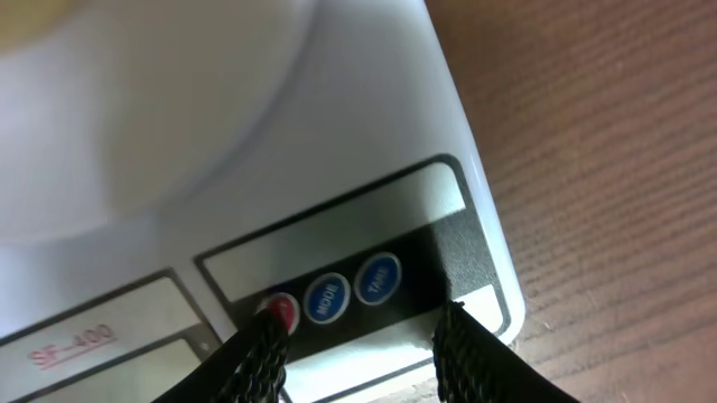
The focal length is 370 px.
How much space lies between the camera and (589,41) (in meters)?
0.103

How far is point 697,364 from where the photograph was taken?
0.123 meters

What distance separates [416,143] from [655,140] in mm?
80

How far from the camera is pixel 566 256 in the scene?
115 millimetres

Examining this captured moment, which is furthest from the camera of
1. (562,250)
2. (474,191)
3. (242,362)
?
(562,250)

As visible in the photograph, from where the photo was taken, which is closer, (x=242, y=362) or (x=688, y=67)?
(x=242, y=362)

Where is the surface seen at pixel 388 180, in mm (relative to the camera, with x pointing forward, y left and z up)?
(86, -6, 5)

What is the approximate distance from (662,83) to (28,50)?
0.156 metres

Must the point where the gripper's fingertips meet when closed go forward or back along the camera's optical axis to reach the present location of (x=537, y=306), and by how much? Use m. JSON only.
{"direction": "forward", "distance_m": 0.022}

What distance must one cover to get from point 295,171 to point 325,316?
0.129ft

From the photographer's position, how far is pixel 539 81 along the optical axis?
10.4 cm

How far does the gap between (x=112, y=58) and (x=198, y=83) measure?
0.017 meters

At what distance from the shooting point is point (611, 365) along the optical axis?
0.123 meters

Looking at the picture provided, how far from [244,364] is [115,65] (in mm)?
64

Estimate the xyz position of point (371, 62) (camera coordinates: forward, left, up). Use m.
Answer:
(0.080, -0.002, 0.031)

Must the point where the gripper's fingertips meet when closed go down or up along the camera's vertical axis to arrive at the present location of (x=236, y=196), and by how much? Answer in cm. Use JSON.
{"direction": "up", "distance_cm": 3.5}

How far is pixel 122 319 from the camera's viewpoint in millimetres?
92

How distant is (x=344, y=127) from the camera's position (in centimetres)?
8.3

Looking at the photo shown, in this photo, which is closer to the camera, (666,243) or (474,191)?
(474,191)

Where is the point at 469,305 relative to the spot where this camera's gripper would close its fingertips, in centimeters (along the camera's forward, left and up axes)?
(0.3, -3.1, 0.6)

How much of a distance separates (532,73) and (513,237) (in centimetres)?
4.9

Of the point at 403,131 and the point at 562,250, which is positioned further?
the point at 562,250

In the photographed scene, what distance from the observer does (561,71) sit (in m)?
0.104

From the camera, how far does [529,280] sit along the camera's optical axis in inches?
4.56

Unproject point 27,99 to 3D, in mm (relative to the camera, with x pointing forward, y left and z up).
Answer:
(72, 67, 21)

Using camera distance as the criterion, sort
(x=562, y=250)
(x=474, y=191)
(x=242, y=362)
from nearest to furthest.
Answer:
1. (x=242, y=362)
2. (x=474, y=191)
3. (x=562, y=250)

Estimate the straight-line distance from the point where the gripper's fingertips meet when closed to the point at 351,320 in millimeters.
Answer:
3
